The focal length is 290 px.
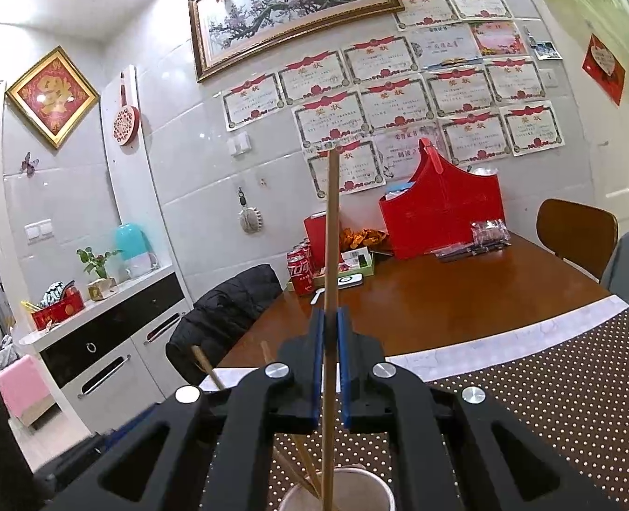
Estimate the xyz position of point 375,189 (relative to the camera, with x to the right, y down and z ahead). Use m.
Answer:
(0.236, -0.254, 1.085)

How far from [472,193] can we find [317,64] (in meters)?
0.785

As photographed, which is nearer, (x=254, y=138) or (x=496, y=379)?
(x=496, y=379)

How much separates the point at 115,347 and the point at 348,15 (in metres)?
1.679

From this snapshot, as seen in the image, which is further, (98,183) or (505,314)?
(98,183)

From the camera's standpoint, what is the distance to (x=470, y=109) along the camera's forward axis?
0.896 metres

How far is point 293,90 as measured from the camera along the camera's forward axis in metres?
1.046

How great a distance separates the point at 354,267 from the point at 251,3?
1.293 metres

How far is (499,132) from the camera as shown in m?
0.889

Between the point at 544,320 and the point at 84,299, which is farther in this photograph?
the point at 84,299

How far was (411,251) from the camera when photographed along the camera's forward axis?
0.932 metres

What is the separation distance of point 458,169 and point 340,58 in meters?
0.653

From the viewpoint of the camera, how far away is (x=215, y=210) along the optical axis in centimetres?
128.7

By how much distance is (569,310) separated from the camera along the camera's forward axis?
1.153 feet

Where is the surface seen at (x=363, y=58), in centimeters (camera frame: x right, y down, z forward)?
(18.7, -77.8, 93.9)

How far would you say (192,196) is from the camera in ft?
4.257

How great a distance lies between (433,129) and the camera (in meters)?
0.960
